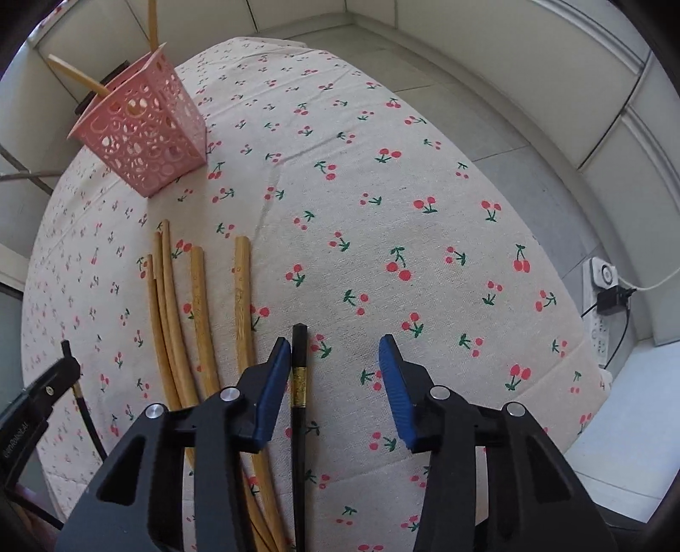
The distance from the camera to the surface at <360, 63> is 61 centimetres.
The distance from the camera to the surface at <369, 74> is 59 centimetres.
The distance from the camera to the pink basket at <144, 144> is 13 centimetres.
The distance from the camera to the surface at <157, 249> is 16 centimetres.
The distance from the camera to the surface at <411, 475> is 10 centimetres.
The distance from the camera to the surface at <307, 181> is 16 centimetres.
